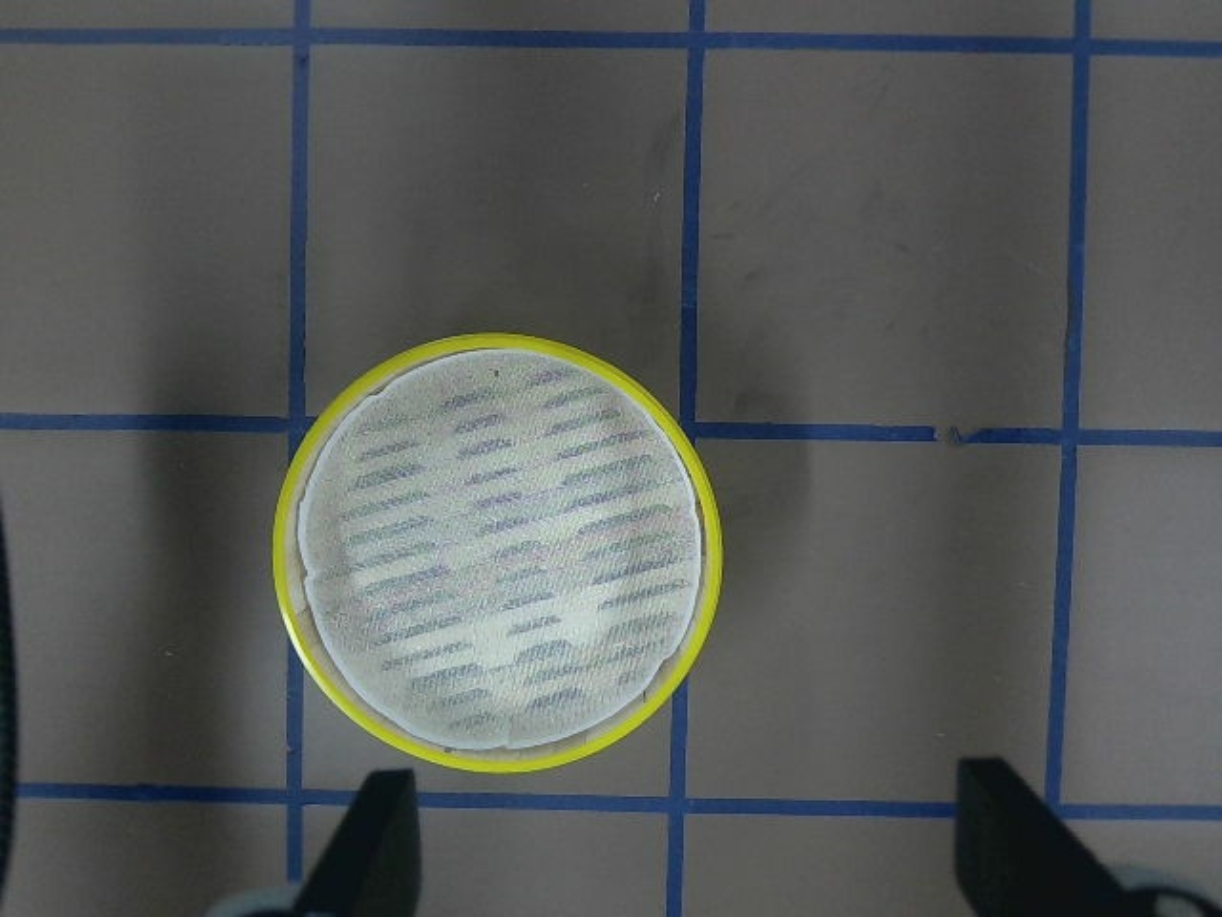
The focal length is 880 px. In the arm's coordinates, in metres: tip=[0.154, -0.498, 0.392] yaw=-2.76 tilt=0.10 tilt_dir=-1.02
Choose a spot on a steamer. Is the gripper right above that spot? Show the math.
Steamer: at (501, 553)
Going straight down, the gripper lands at: (650, 570)
Gap right in the image ≈ -0.080 m
Gap up in the image ≈ 0.010 m
Image right, in the arm's axes = (cos(yaw), sin(yaw)) = (cos(-2.76), sin(-2.76)) = (-0.928, -0.372)
Image up, in the arm's axes = (-sin(yaw), cos(yaw)) = (0.372, -0.928)
Move = gap right * image right + gap up * image up = -0.080 * (-0.928, -0.372) + 0.010 * (0.372, -0.928) = (0.078, 0.020) m
Target = tip + move = (0.154, -0.498) + (0.078, 0.020) = (0.232, -0.478) m
Distance to move = sqrt(0.078^2 + 0.020^2) = 0.081 m
Lined up (within 0.02 m)? 0.081 >= 0.02, so no
